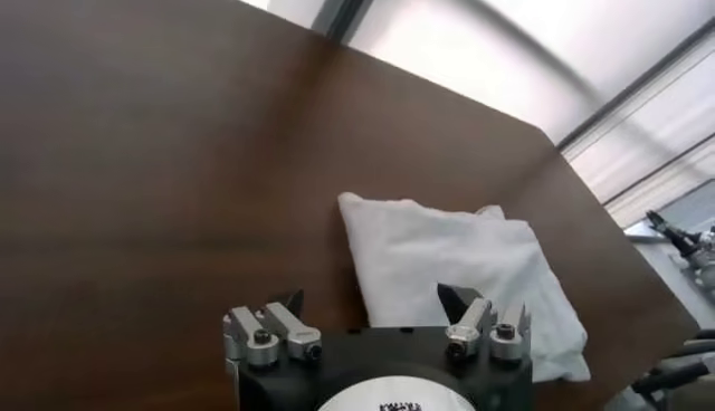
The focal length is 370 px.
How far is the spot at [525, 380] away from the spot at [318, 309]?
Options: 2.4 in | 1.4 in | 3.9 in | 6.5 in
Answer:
6.5 in
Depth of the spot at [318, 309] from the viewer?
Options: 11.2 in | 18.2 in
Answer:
11.2 in
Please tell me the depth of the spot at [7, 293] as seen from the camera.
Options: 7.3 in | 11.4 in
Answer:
7.3 in
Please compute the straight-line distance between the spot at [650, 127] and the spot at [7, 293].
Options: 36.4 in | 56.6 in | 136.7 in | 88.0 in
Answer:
88.0 in
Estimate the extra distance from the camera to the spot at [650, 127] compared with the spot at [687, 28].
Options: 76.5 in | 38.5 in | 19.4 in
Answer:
19.4 in
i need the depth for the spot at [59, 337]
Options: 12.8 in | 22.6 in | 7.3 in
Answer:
7.3 in
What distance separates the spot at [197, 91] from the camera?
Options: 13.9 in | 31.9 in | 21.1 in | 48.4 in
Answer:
13.9 in
